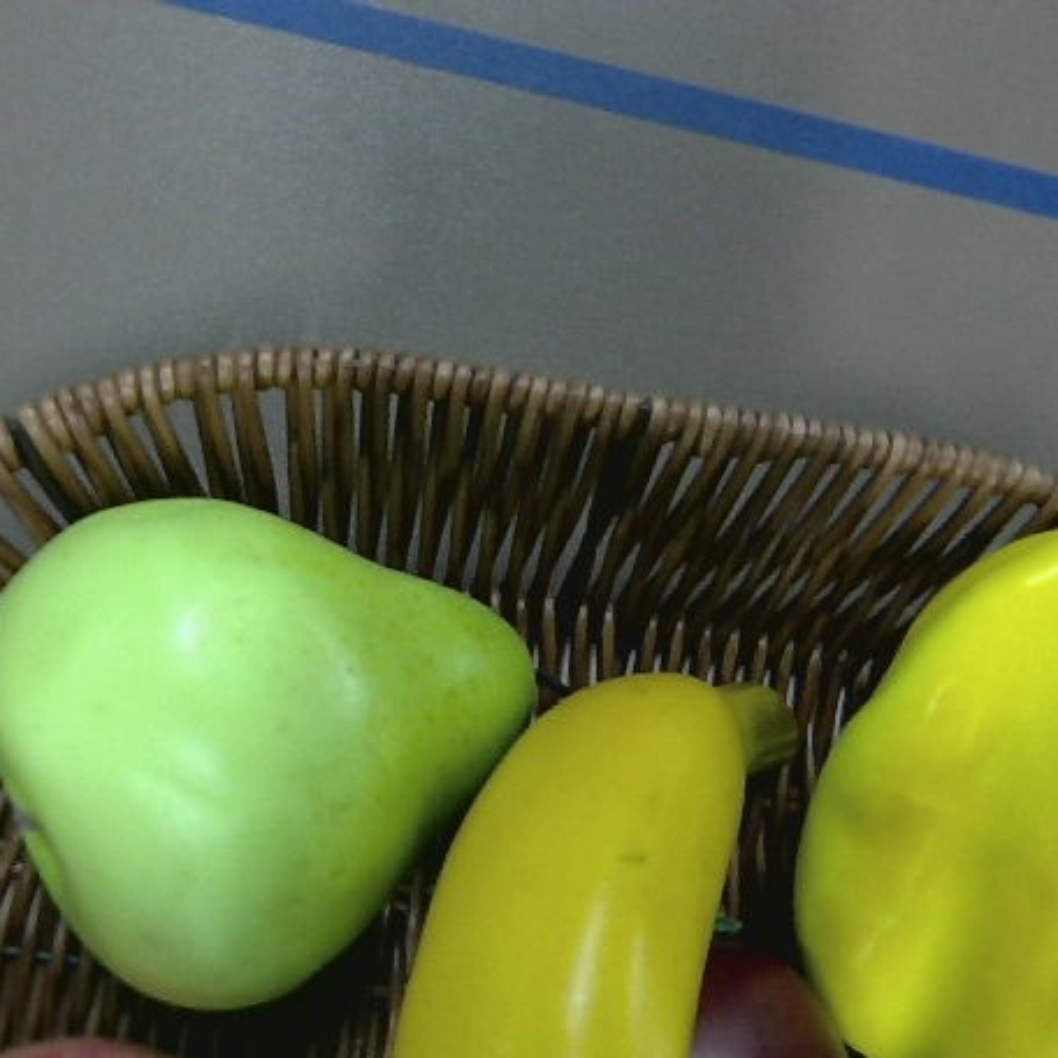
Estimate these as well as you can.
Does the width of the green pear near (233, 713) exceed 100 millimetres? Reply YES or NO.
NO
